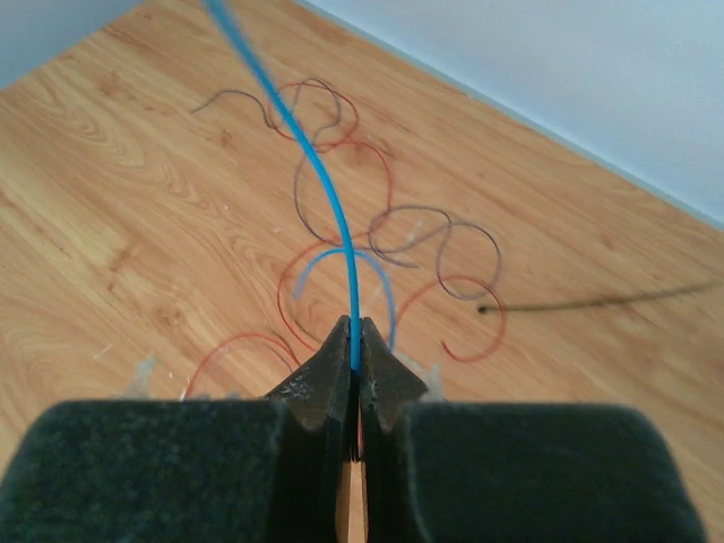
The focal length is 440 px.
Check: the surface at column 689, row 356 nearer than 20cm to camera? Answer: no
How far back from the lens is the surface at column 137, row 182? Answer: 49.5cm
So how far away from us is the surface at column 227, row 247 in this picture? Answer: 45.8cm
